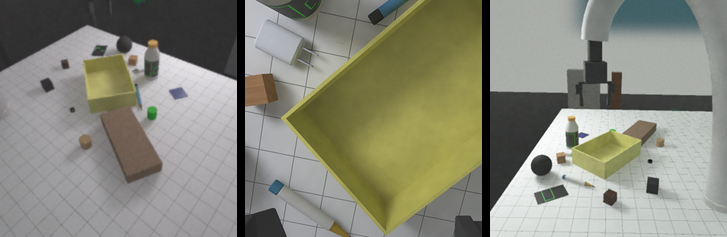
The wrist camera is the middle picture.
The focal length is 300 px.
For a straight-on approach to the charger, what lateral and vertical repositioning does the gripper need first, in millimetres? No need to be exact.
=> Centering the claw on the charger means moving it 91mm left and 87mm up.
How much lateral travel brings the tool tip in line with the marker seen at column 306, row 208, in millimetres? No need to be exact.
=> The arm's lateral step to align the jaws with the marker seen at column 306, row 208 is 73mm left.
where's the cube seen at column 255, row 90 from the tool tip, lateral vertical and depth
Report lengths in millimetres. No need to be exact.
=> The arm brings its fingertips to the cube seen at column 255, row 90 by translating the gripper 114mm left, 41mm up and 185mm forward.
